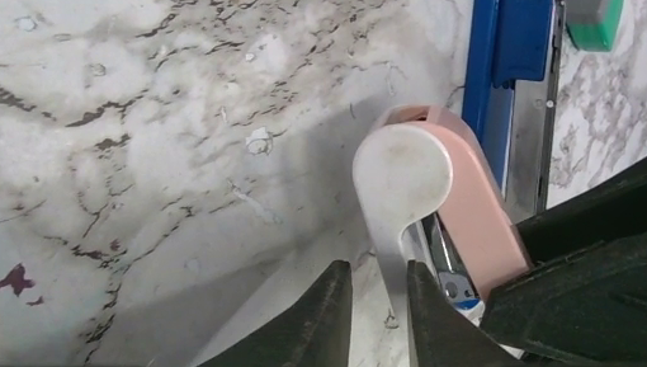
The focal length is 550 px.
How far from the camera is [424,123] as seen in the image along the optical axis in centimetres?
13.5

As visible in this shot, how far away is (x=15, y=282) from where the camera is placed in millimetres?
108

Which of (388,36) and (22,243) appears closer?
(22,243)

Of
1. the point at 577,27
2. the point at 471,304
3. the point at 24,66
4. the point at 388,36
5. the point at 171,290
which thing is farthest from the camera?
the point at 577,27

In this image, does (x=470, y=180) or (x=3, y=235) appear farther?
(x=470, y=180)

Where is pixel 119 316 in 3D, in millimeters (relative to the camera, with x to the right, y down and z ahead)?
(-43, 29, 125)

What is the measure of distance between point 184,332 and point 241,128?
52 mm

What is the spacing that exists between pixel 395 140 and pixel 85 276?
0.243 feet

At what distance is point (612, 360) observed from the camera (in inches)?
5.43

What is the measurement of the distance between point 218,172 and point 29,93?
0.146 feet

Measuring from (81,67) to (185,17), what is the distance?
0.99 inches

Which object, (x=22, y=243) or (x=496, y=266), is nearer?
(x=22, y=243)

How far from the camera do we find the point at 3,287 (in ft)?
0.35

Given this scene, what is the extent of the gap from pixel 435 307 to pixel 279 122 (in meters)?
0.07

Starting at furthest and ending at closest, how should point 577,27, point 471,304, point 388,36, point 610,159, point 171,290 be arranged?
point 610,159, point 577,27, point 388,36, point 471,304, point 171,290

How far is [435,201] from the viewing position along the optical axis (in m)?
0.14

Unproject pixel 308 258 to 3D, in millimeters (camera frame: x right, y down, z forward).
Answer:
(-4, 23, 169)

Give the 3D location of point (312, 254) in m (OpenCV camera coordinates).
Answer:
(-0.003, 0.022, 0.170)

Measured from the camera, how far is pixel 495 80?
0.22 m

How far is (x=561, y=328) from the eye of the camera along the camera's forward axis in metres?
0.14

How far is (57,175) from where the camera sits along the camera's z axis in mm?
111

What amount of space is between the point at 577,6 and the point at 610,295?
0.21 metres

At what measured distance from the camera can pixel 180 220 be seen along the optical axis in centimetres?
13.3
